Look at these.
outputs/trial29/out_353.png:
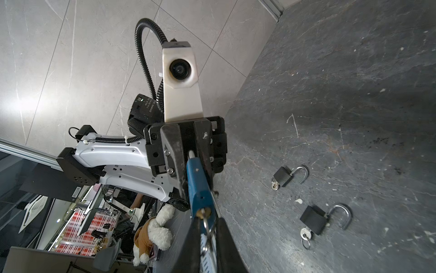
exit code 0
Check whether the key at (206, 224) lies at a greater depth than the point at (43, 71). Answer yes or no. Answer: no
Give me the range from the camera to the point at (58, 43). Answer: 56cm
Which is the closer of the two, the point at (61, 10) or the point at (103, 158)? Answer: the point at (103, 158)
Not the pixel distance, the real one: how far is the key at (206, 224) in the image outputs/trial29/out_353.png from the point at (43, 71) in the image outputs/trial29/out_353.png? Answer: 83cm
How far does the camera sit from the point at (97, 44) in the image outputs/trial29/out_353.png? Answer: 59cm
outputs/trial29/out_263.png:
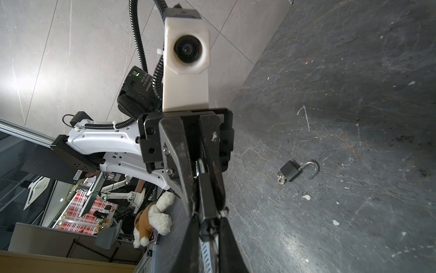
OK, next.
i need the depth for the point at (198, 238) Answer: 7cm
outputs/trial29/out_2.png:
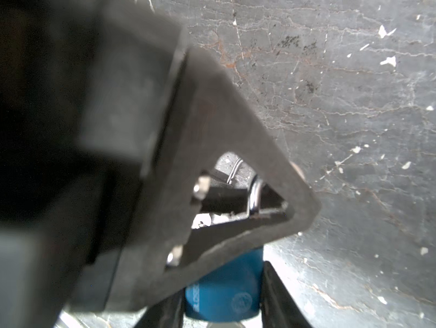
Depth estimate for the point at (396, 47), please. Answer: 15cm
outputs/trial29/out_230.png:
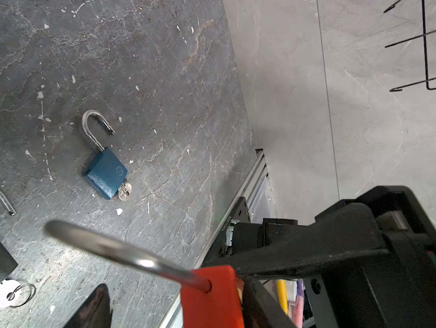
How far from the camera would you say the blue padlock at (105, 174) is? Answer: 21cm
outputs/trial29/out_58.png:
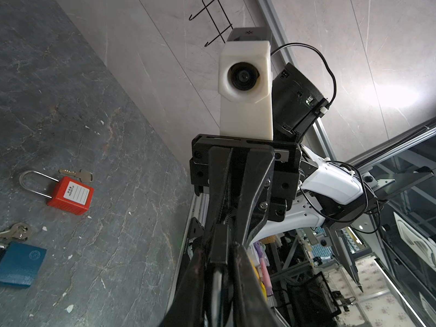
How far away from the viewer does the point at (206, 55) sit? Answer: 57cm
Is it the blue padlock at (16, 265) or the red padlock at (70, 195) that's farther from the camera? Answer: the red padlock
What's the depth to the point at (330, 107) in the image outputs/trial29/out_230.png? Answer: 62cm
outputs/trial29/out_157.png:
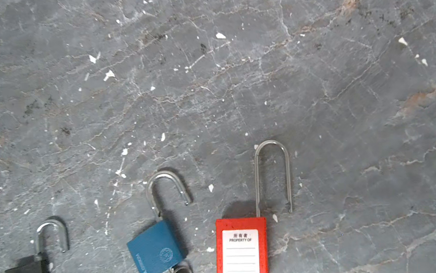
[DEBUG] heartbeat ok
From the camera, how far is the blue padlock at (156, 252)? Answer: 21cm
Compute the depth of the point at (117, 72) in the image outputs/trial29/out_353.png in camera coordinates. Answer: 63cm
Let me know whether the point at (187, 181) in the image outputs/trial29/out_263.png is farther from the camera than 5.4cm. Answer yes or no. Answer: yes
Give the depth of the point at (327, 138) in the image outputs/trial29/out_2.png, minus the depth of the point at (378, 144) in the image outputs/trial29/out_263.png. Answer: -7cm
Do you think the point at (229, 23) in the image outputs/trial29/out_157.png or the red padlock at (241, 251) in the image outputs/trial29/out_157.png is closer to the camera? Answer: the red padlock at (241, 251) in the image outputs/trial29/out_157.png
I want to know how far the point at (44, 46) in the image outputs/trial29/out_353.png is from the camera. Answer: 55cm
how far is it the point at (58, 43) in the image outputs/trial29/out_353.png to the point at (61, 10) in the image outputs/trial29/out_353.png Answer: 10cm
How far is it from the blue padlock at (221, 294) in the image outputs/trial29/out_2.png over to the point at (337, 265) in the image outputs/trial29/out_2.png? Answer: 12cm
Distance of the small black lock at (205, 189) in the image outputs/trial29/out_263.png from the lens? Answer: 10cm
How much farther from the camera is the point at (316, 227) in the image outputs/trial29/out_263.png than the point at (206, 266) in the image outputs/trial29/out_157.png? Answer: 3cm
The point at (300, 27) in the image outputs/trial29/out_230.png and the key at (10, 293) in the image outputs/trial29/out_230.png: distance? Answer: 66cm
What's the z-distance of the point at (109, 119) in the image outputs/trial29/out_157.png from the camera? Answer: 26cm
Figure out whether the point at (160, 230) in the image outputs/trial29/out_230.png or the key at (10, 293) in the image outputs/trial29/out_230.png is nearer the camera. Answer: the key at (10, 293) in the image outputs/trial29/out_230.png
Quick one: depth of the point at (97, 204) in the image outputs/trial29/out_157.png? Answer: 24cm
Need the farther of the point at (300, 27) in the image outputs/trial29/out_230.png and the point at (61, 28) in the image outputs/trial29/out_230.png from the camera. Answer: the point at (300, 27) in the image outputs/trial29/out_230.png
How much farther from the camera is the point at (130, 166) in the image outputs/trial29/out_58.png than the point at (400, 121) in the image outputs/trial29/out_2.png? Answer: 29cm
